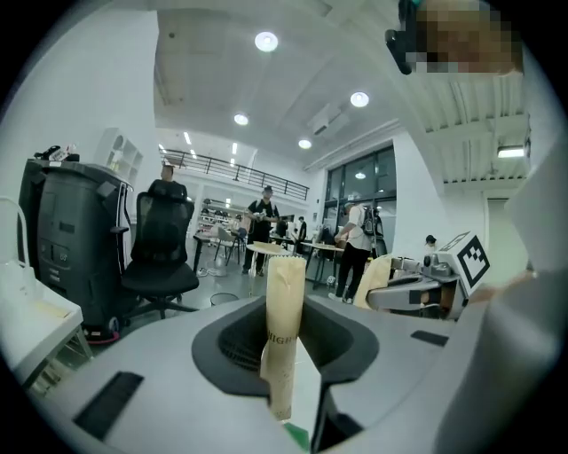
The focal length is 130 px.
the depth at the spot at pixel x=211, y=270? Give it in m. Answer in a sentence.

I'd estimate 2.14 metres.

whether the spot at pixel x=351, y=187 is farther from the viewer than the spot at pixel x=338, y=121
Yes or no?

yes

I'm wondering how far the spot at pixel x=338, y=121 is from the spot at pixel x=312, y=170. Give it in m. Tell me briefly.

Estimated: 3.14 metres.

Range to the spot at pixel x=333, y=134? Give it in m. Tell me briefly.

About 4.58 metres from the camera.

what depth is the spot at pixel x=295, y=132 at
Give it in m. Tell me briefly.

Somewhere near 5.29 metres.

